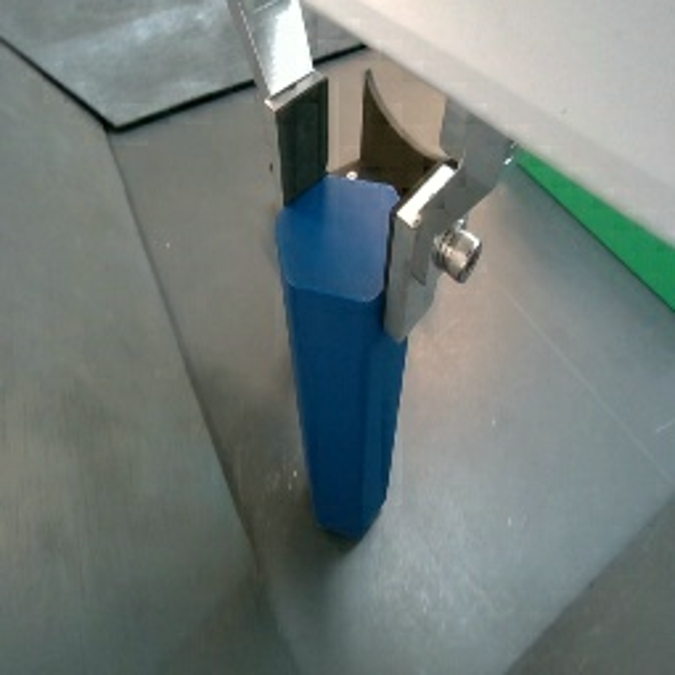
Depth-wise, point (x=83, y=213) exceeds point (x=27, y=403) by 12.5 centimetres.
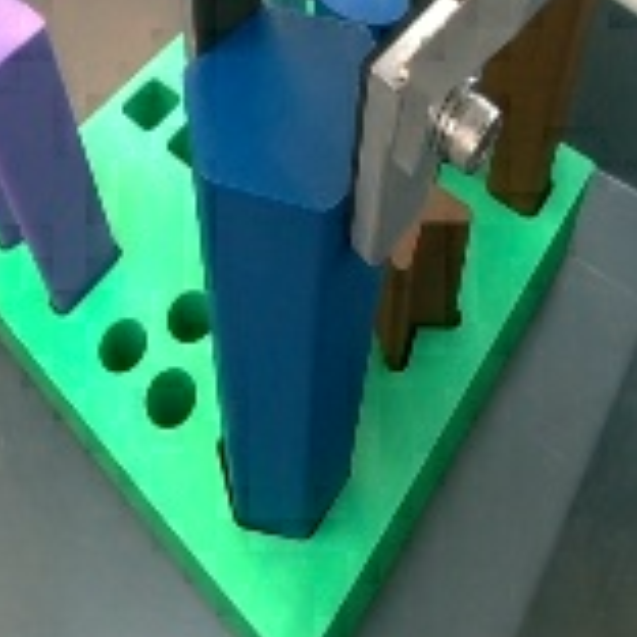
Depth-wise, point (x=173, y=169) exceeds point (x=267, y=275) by 17.4 centimetres.
